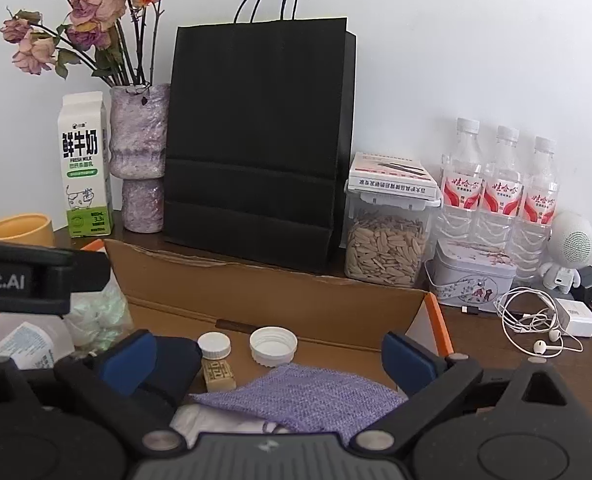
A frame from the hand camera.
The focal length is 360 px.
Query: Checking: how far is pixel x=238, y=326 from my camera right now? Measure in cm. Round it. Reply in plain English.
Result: About 34 cm.
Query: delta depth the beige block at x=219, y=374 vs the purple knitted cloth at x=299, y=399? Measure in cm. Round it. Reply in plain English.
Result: It's 7 cm deeper.
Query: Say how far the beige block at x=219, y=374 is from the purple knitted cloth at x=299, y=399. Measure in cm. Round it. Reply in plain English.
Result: Around 9 cm.
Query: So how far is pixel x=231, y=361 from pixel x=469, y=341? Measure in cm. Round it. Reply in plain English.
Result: Roughly 25 cm in a straight line.
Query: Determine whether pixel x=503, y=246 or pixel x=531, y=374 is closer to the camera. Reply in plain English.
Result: pixel x=531, y=374
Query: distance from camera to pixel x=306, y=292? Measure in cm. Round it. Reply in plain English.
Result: It's roughly 32 cm from the lens.
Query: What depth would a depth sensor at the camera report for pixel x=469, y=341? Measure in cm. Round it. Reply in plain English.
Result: Looks like 35 cm.
